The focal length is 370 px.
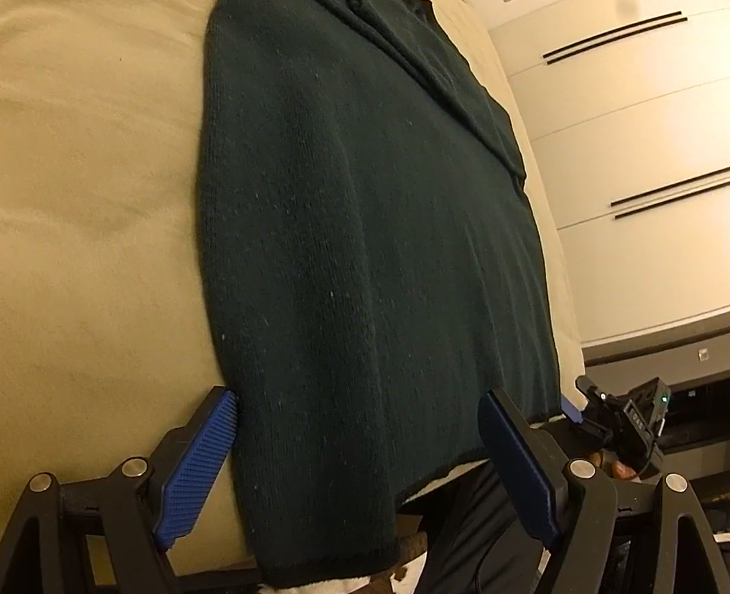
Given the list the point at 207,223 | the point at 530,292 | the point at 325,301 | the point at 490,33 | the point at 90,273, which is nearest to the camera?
the point at 90,273

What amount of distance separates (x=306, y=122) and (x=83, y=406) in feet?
0.486

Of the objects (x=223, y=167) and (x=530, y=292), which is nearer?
(x=223, y=167)

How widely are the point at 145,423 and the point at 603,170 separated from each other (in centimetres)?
175.4

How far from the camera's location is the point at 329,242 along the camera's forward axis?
0.148 m

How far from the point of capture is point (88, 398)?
7.6cm

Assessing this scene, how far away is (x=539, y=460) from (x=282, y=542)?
9.0cm

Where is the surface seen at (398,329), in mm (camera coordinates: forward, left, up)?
(184, -17, -17)

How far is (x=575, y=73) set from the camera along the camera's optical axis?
4.532 feet

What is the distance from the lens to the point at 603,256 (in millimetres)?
1277

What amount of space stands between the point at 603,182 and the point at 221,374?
1.696 metres

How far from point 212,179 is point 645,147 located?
5.820 feet

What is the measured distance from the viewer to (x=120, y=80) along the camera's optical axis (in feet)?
0.317

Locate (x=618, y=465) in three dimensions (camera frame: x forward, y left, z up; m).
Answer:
(0.338, -0.319, -0.212)

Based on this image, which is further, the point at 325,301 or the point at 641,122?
the point at 641,122

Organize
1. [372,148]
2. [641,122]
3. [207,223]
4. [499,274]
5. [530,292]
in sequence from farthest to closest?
[641,122] → [530,292] → [499,274] → [372,148] → [207,223]

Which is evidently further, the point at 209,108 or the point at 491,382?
the point at 491,382

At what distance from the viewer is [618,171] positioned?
1.240 meters

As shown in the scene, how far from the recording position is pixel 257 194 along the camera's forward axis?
5.19 inches

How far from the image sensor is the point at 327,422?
12.8cm

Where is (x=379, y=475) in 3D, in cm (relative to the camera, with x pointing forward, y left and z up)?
(12.6, -0.6, -6.7)

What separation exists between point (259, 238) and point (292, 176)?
3.4cm

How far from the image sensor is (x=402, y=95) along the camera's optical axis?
26.5cm
